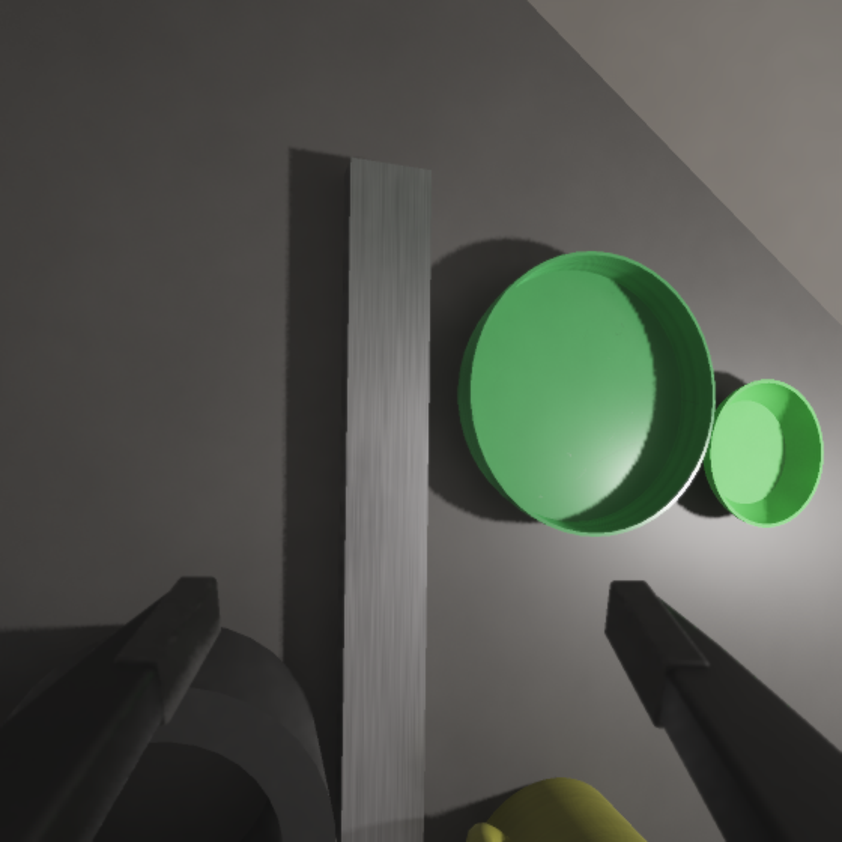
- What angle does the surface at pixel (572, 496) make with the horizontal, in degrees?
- About 0 degrees
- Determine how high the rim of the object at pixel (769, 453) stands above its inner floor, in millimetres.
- About 12 millimetres
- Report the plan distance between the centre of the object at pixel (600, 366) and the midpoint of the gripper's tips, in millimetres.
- About 113 millimetres
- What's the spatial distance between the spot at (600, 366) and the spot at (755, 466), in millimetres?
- About 99 millimetres
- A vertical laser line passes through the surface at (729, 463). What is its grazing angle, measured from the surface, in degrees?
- About 90 degrees
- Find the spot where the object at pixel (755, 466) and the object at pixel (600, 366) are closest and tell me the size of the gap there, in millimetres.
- About 6 millimetres
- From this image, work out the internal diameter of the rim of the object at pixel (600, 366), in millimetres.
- About 111 millimetres
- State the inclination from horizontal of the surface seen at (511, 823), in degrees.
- About 89 degrees
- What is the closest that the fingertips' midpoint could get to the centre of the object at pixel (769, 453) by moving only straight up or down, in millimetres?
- About 196 millimetres
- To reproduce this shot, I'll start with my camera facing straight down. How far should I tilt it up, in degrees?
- About 17 degrees
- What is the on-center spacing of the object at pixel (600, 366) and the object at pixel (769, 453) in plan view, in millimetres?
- About 97 millimetres
